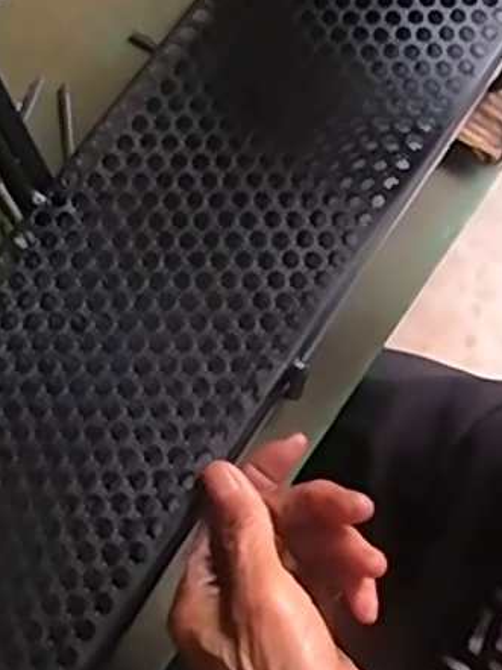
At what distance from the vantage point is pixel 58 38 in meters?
0.488

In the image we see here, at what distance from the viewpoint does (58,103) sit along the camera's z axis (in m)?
0.488

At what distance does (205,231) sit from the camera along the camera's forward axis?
1.269 ft

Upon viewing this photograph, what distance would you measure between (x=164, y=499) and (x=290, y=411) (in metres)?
0.105

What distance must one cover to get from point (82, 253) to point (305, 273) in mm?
102

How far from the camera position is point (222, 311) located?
0.381 m

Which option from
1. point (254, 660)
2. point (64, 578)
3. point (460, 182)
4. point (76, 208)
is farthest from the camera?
point (460, 182)

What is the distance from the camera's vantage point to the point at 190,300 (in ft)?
1.252

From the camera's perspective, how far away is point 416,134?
407mm

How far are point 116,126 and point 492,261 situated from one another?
2.589 ft

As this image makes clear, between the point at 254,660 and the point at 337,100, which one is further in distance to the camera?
the point at 337,100

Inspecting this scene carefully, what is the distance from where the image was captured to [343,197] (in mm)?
396

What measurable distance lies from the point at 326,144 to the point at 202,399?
13.6 centimetres

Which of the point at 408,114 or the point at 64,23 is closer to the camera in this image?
the point at 408,114

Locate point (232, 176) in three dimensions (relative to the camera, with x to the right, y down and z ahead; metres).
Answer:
(-0.009, -0.074, 0.392)

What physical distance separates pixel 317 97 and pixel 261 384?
145mm

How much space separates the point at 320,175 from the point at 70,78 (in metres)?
0.182

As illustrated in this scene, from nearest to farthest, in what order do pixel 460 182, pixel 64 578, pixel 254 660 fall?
pixel 254 660
pixel 64 578
pixel 460 182

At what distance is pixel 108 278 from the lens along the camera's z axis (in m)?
0.384

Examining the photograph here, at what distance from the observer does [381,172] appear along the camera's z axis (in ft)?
1.335

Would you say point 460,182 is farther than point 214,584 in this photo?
Yes

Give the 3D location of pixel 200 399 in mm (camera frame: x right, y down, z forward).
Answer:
(-22, 27, 373)

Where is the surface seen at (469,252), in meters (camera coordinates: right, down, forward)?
(0.282, -0.107, 1.098)
